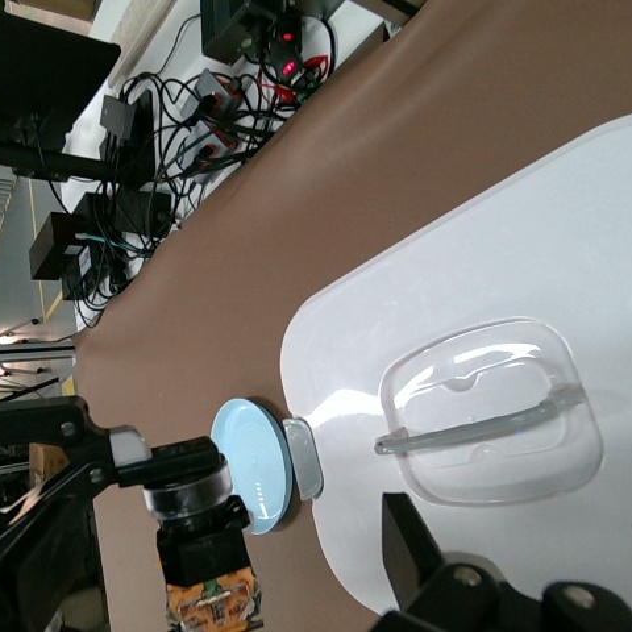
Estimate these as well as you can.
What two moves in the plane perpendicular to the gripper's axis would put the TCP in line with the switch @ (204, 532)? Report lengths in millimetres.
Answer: Go 15 millimetres to the left and 42 millimetres down.
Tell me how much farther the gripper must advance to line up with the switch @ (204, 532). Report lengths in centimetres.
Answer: It's 5.6 centimetres.
